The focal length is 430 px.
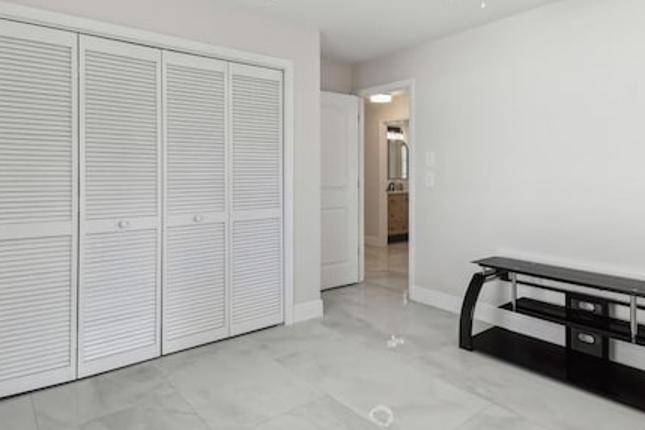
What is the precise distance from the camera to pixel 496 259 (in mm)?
3261

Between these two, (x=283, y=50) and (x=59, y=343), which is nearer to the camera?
(x=59, y=343)

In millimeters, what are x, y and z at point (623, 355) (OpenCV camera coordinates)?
(1964, 910, 2724)

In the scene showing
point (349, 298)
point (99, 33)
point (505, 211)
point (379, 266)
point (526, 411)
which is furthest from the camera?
point (379, 266)

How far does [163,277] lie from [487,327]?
8.23 ft

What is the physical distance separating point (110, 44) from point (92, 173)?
2.67ft

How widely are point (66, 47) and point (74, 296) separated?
1473 millimetres

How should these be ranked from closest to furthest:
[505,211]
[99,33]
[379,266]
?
1. [99,33]
2. [505,211]
3. [379,266]

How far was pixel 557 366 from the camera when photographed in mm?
2676

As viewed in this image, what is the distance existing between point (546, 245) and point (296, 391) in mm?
2052

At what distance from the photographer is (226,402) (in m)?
2.48

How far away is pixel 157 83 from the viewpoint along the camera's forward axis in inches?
114

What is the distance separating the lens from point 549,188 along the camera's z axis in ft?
10.1

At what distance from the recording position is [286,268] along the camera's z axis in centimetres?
360

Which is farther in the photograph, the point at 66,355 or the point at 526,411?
the point at 66,355

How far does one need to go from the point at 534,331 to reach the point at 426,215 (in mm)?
1369

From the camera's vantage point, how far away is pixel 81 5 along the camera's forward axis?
260cm

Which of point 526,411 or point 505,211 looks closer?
point 526,411

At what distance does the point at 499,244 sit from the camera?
344 cm

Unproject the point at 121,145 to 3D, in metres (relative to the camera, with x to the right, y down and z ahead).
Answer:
(-1.26, -0.45, 2.80)

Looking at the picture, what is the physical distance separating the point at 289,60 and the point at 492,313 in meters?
2.67

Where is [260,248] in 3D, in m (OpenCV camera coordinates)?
(-0.47, 0.26, 3.47)

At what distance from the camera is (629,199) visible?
263 centimetres
